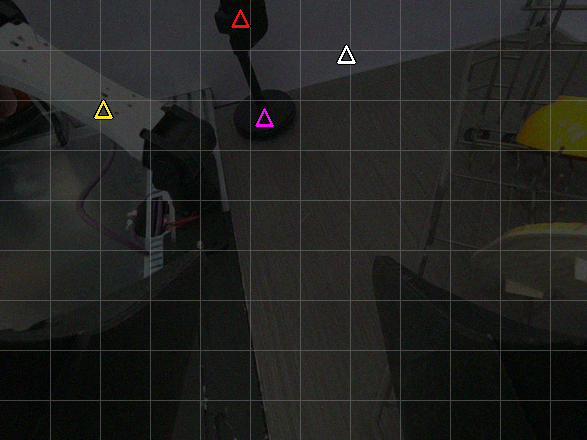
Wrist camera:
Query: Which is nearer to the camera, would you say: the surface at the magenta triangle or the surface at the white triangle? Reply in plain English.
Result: The surface at the magenta triangle, it seems.
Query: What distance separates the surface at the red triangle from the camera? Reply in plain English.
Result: That's 452 millimeters.
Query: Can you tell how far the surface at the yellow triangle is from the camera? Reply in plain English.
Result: It's roughly 408 millimeters from the lens.
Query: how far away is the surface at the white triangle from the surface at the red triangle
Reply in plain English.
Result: 359 millimeters or so.
